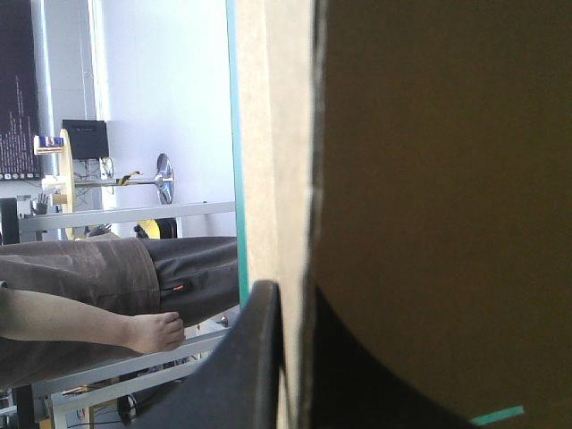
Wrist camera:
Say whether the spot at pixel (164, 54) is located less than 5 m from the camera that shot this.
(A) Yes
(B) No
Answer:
A
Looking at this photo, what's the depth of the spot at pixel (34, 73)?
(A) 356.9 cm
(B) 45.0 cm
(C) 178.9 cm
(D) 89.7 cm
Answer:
A
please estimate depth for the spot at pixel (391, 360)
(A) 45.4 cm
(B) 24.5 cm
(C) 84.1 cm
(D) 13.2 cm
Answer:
D
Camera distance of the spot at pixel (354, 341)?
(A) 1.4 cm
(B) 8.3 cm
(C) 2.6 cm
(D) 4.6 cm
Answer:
B
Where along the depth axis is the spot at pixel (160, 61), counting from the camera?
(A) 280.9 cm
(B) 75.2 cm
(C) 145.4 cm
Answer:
A
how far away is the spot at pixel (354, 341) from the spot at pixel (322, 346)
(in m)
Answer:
0.007 m
